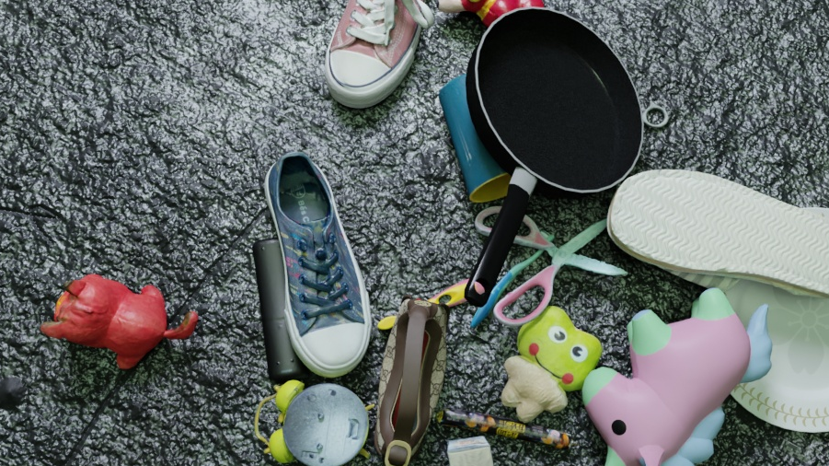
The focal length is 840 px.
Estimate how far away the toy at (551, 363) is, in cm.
87.9
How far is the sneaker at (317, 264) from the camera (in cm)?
84.6
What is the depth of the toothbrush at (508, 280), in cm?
90.0
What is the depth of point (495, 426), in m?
0.867
